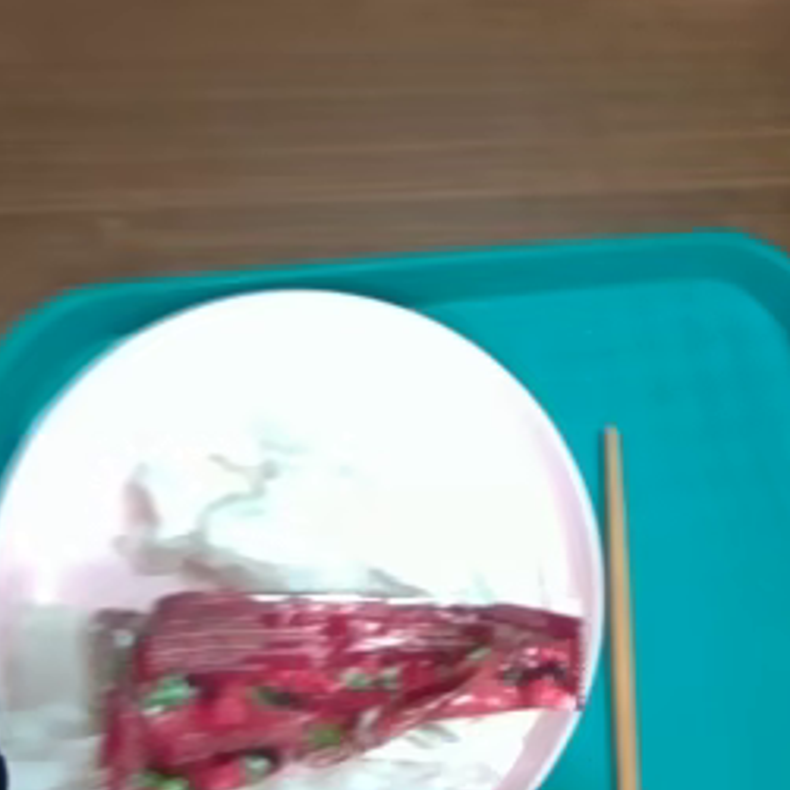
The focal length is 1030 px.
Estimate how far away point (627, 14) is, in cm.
41.6
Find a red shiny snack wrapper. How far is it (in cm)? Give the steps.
Pixel: (272, 681)
Opposite edges: (105, 716), (539, 610)
Size in pixels = √((539 - 105)² + (716 - 610)²) = 447 px
True size ≈ 12.1 cm
Depth = focal length · true size / size in pixels = 1030 · 12.1 / 447 = 27.9 cm
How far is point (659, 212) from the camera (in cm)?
39.6
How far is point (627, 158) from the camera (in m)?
0.399
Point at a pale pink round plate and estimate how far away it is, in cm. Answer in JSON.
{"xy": [313, 366], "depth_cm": 34.0}
